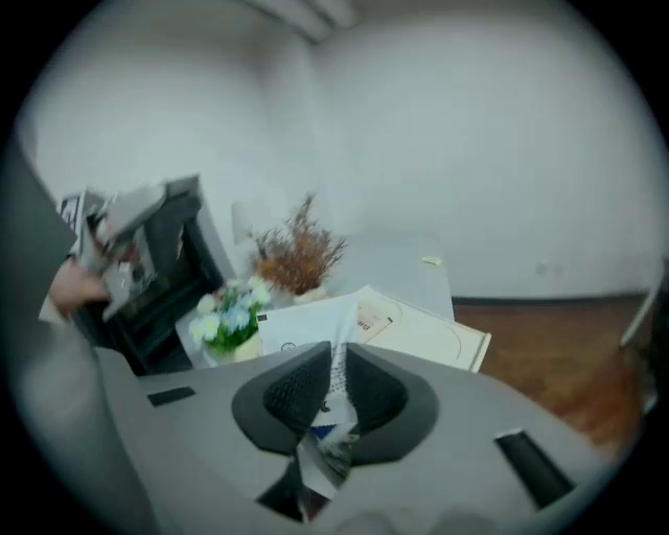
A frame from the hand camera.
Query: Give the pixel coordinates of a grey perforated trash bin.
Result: I can't tell, because I don't see any grey perforated trash bin.
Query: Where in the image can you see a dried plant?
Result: (301,251)
